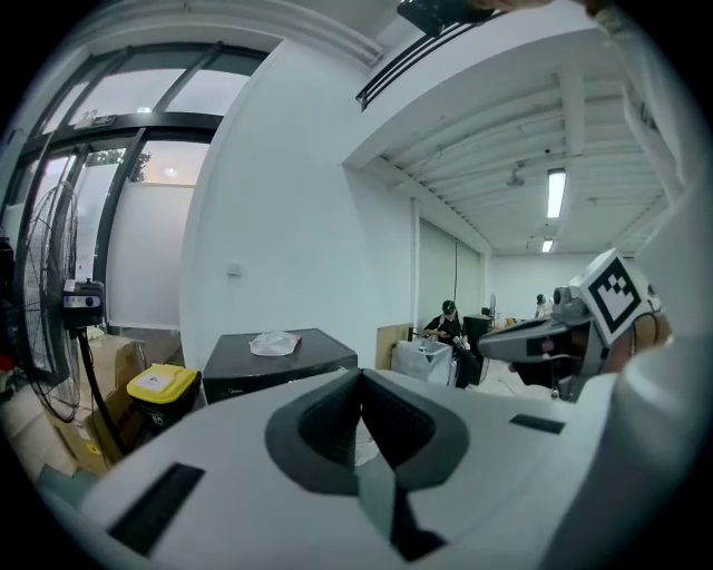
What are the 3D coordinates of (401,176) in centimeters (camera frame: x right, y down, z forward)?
(55.5, -138.4, 184.7)

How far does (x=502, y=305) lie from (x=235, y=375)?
6268mm

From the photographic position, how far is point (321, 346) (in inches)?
30.31

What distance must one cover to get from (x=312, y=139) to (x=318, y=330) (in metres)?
1.70

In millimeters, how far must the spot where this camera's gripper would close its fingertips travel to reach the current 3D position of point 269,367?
571

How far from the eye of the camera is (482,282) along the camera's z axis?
436.6 centimetres

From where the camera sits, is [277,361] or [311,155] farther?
[311,155]

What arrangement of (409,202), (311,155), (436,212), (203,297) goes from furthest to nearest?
(436,212) > (409,202) > (311,155) > (203,297)

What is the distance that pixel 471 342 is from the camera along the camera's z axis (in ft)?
7.37

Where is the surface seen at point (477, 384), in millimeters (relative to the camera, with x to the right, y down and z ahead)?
(1871, 1532, 2070)

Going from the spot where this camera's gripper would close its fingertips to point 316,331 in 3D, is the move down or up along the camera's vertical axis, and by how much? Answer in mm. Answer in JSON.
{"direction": "down", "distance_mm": 231}

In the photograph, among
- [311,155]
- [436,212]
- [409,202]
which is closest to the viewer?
[311,155]

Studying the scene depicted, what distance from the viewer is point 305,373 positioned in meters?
0.55

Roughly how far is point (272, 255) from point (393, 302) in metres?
1.37

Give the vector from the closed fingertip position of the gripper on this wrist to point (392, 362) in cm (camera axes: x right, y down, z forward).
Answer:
(41.6, 85.4, 177.6)

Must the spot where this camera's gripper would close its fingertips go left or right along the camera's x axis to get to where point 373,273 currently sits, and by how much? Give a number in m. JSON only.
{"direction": "right", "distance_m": 0.163}

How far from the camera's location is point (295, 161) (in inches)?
47.11

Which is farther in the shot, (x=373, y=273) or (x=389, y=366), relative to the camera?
(x=389, y=366)

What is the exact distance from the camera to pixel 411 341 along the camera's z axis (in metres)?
2.00

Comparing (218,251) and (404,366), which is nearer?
(218,251)

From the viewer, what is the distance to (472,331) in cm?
226.1

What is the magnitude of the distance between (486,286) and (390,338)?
436.8 cm

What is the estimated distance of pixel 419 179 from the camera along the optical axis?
2001 millimetres

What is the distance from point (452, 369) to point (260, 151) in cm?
305.3

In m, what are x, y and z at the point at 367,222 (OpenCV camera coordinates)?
(0.101, -0.666, 1.661)

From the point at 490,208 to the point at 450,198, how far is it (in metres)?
0.88

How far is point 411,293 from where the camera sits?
7.011ft
